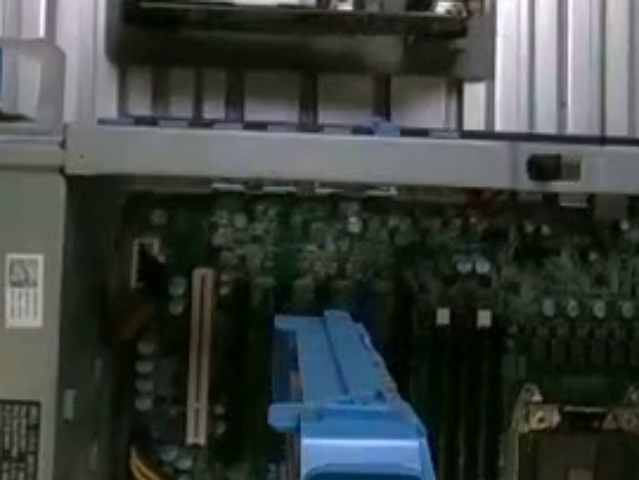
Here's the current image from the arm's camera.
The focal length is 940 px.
the spot at pixel (607,360) z distance from camera = 49 cm.
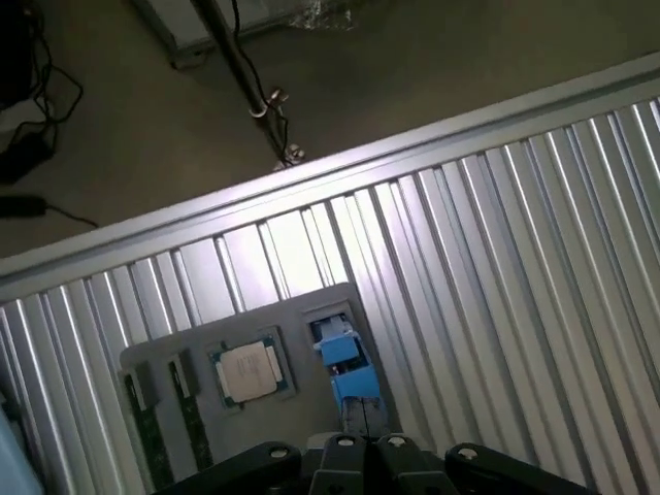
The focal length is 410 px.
the spot at pixel (345,369) z distance from camera = 19 cm.
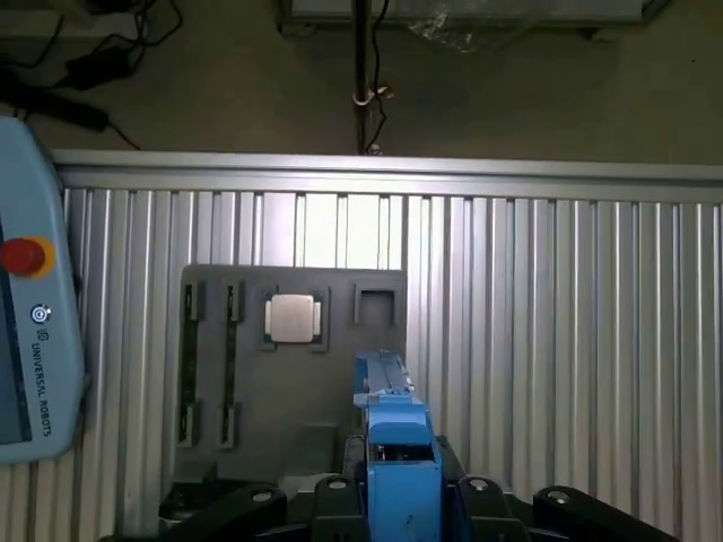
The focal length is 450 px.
the spot at pixel (197,218) z distance from camera = 42 cm.
